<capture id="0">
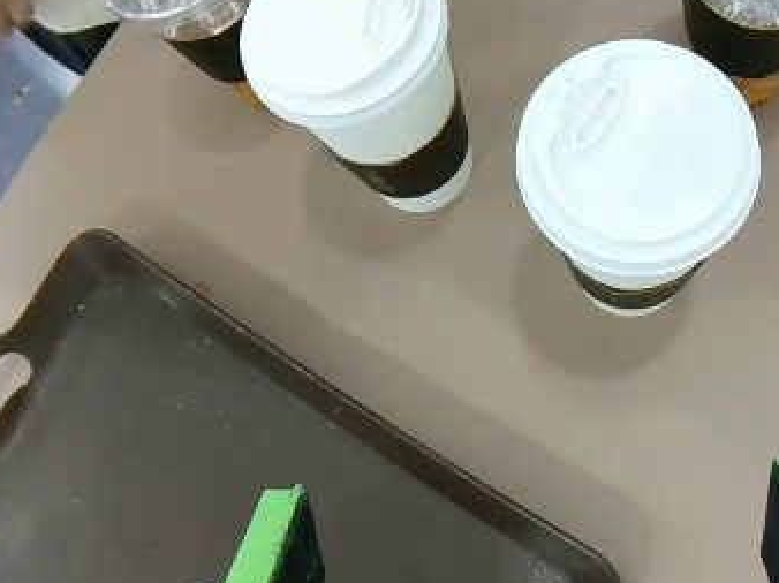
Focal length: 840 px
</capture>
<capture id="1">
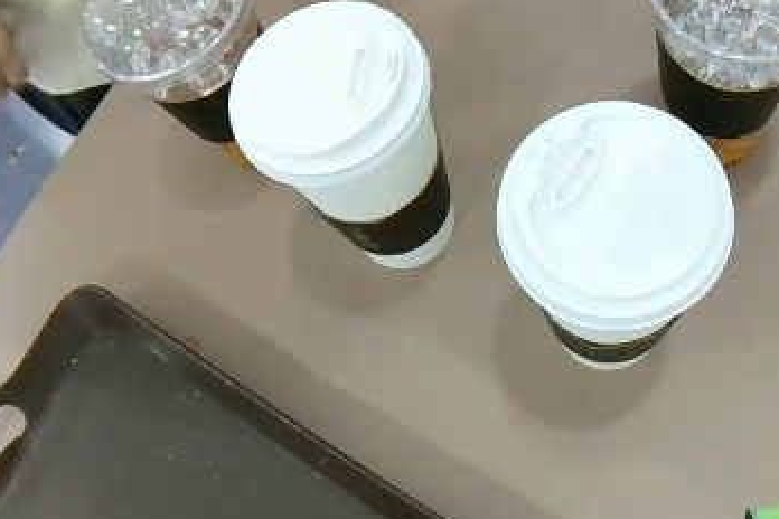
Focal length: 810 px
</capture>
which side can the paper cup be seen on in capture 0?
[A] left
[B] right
B
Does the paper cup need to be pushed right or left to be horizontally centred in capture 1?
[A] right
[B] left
B
